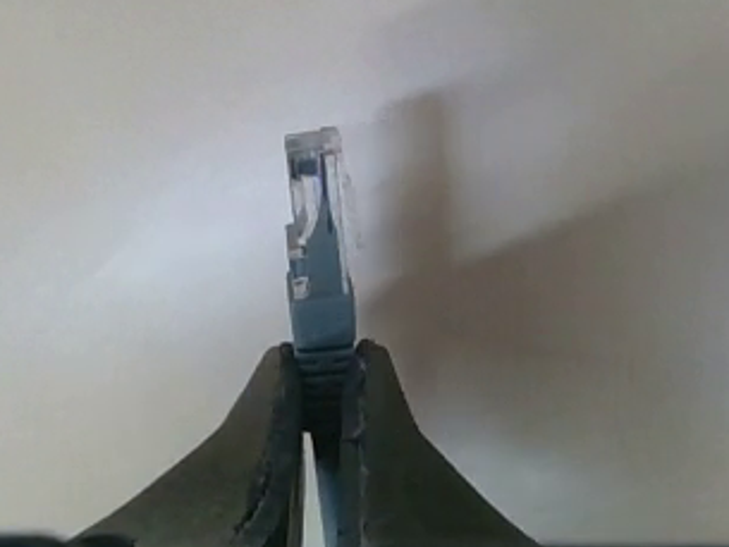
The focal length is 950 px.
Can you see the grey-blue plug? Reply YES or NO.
YES
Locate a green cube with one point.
no green cube in view
